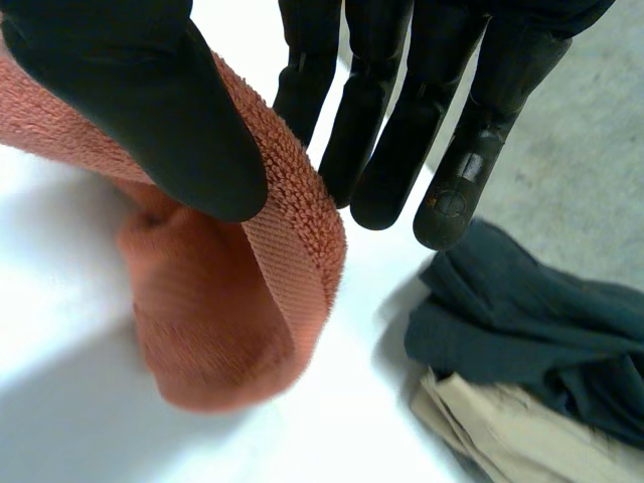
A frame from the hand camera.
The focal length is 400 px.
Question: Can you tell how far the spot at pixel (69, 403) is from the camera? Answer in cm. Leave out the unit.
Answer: 19.0

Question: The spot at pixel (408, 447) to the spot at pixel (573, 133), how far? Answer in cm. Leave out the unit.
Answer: 51.9

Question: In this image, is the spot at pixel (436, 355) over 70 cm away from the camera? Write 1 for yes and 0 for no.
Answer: 0

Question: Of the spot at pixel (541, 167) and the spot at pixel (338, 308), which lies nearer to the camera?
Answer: spot at pixel (338, 308)

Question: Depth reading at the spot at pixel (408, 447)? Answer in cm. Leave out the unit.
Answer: 30.9

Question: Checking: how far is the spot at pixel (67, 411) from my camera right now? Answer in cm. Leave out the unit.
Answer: 18.8

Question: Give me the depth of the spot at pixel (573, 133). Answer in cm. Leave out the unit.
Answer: 58.1

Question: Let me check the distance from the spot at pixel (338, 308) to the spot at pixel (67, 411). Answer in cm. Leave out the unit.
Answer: 21.0

